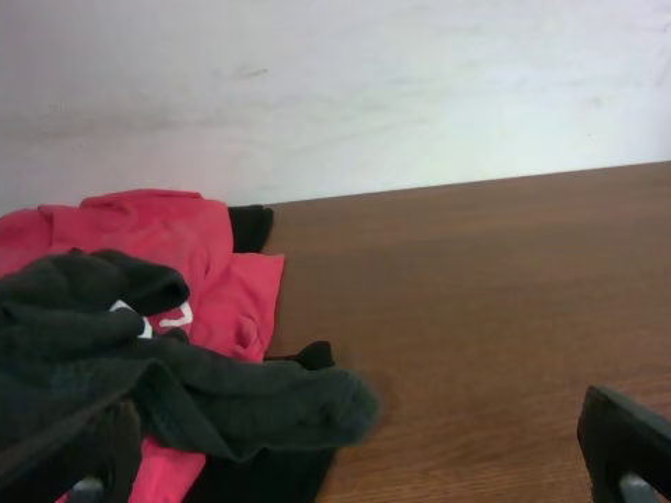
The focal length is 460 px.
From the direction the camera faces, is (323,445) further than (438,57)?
No

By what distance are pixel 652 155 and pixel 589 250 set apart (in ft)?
1.00

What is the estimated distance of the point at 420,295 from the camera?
0.41 m

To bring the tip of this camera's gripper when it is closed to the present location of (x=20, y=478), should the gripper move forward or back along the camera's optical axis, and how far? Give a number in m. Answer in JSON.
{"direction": "back", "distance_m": 0.029}

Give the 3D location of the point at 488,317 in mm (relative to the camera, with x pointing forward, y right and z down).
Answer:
(376, 129, 56)

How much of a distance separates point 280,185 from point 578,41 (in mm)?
422

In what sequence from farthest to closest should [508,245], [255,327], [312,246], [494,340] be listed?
[312,246], [508,245], [255,327], [494,340]

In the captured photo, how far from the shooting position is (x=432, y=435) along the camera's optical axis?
0.28 m

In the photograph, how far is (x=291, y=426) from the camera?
284mm

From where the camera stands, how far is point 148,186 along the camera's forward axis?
60.6cm

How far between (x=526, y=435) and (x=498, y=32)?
18.47 inches

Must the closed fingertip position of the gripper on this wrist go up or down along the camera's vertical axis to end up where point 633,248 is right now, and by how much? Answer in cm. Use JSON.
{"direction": "up", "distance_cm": 3.8}

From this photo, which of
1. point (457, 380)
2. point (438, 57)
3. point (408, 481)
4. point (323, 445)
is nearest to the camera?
point (408, 481)

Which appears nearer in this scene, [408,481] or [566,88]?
[408,481]

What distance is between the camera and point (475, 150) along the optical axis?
61.0 centimetres

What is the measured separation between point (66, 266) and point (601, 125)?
2.131ft

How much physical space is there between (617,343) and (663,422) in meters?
0.31

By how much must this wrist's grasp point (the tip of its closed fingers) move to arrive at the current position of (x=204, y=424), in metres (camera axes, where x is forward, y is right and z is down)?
(0.172, -0.080, 0.066)

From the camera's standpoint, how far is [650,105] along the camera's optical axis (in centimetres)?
59.5

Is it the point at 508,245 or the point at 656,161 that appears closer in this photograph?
the point at 508,245

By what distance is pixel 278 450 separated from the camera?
0.909 ft

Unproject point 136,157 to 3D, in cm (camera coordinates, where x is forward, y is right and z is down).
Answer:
(58.5, -24.9, -11.9)

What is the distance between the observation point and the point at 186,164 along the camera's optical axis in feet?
1.95

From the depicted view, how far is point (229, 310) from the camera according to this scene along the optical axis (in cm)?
39.4

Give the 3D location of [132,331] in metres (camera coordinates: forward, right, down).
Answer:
(0.280, -0.122, 0.048)

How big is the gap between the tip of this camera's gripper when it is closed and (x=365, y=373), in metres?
0.25

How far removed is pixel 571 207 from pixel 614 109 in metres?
0.18
